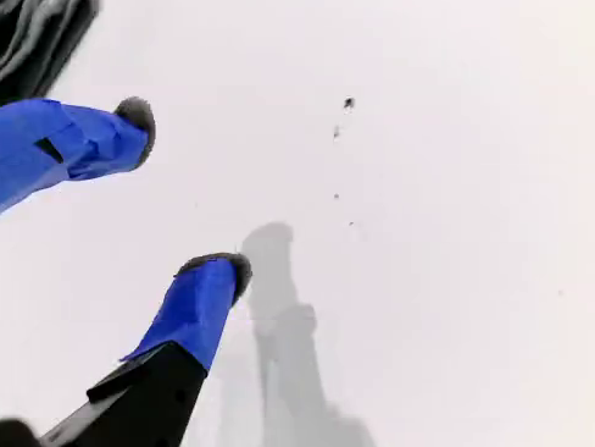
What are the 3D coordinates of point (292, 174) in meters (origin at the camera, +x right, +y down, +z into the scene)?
(-0.002, -0.015, 0.164)

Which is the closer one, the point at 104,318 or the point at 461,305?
the point at 461,305

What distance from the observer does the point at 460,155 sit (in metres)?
0.132

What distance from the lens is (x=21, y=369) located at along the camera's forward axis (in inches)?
9.15

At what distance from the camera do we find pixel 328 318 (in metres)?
0.143

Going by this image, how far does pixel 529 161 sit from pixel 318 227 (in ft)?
0.183

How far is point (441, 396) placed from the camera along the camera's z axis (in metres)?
0.120

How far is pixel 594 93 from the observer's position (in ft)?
0.385

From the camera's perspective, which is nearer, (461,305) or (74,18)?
(461,305)

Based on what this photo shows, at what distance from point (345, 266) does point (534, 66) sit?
0.064 metres

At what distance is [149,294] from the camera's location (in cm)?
19.2

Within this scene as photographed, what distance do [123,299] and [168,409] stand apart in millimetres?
117

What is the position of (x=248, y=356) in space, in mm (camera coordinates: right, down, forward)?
(-14, 37, 156)

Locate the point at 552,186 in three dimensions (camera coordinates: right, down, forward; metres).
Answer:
(0.053, -0.008, 0.117)

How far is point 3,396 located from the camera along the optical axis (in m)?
0.235

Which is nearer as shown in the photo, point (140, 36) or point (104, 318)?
point (104, 318)

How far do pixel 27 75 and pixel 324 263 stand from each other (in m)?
0.221

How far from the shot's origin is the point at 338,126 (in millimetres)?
158

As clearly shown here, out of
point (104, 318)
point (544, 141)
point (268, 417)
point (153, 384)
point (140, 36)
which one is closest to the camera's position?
point (153, 384)

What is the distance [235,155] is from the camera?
0.600 ft

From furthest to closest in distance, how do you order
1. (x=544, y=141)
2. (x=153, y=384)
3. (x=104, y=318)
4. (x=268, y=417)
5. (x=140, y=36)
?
(x=140, y=36) > (x=104, y=318) > (x=268, y=417) > (x=544, y=141) > (x=153, y=384)

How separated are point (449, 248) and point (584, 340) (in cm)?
3.2

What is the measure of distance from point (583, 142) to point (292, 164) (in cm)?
7.8
